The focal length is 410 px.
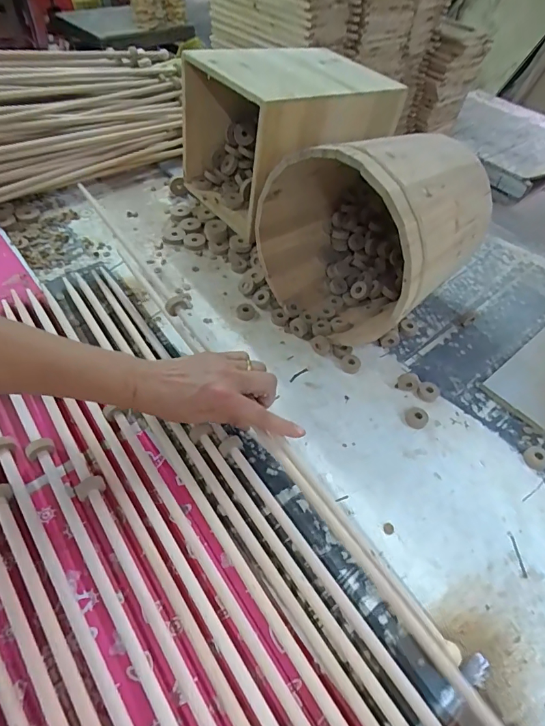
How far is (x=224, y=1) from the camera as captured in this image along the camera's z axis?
3.345 feet

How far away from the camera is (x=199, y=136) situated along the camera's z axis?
62.8cm

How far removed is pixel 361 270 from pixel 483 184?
183 millimetres

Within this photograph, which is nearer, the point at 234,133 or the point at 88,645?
the point at 88,645

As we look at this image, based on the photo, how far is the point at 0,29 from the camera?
196.1 cm

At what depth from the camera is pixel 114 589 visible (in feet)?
1.155

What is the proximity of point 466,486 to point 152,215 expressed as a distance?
0.625m

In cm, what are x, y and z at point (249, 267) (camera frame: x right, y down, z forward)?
(-3.6, -14.5, 62.3)

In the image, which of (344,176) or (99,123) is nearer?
(344,176)

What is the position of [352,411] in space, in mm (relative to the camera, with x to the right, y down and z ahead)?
(95, 58, 489)

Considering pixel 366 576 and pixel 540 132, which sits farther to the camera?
pixel 540 132

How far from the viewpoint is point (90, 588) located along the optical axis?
0.351 m

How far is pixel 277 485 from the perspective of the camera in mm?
425

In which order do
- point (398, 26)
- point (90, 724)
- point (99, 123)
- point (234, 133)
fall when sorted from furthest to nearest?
1. point (398, 26)
2. point (99, 123)
3. point (234, 133)
4. point (90, 724)

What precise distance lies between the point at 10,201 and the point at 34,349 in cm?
47.1

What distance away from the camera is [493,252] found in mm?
713

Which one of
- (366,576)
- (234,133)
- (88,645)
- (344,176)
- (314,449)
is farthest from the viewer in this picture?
(234,133)

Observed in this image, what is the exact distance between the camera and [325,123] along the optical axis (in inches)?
21.64

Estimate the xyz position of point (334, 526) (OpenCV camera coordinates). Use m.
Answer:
(0.059, 0.156, 0.393)

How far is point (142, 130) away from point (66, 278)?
1.174 ft

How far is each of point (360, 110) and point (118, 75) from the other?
49.1cm

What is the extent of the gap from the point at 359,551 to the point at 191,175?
625mm

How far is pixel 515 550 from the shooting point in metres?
0.401
